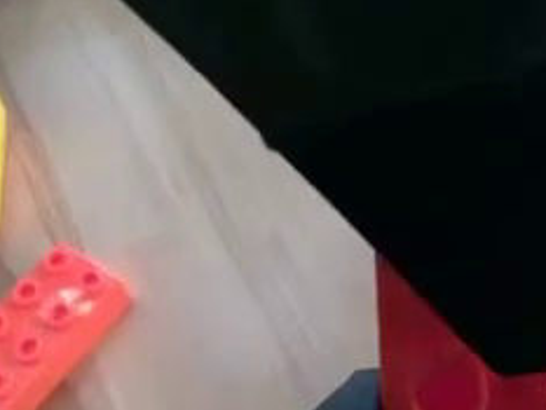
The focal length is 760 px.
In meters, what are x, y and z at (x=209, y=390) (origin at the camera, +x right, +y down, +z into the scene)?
(-0.024, 0.074, 0.308)

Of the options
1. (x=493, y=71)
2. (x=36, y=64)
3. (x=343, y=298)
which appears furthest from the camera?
(x=36, y=64)

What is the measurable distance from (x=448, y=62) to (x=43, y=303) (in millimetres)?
273

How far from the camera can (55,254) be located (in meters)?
0.320

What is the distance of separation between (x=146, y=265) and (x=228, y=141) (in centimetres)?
7.4

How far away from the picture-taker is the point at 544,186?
67 mm

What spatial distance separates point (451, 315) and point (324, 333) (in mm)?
246

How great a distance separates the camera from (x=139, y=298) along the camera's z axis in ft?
1.092

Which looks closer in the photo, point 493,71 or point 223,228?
point 493,71

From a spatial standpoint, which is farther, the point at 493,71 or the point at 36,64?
the point at 36,64

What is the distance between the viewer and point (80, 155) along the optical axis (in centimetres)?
37.5

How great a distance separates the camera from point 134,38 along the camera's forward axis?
416 mm

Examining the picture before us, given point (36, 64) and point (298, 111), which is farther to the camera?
point (36, 64)

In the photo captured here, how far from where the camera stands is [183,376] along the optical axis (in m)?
0.312

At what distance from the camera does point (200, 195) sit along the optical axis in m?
0.360

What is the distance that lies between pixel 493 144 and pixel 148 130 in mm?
328

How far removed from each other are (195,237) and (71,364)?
0.074 metres

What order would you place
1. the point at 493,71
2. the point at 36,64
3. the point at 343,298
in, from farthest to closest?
the point at 36,64 > the point at 343,298 > the point at 493,71

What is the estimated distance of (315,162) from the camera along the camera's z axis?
6.9cm

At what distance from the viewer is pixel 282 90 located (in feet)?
0.214

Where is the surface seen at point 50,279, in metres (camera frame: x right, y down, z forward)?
(-0.084, 0.030, 0.316)

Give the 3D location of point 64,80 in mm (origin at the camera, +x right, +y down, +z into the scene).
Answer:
(-98, -59, 400)
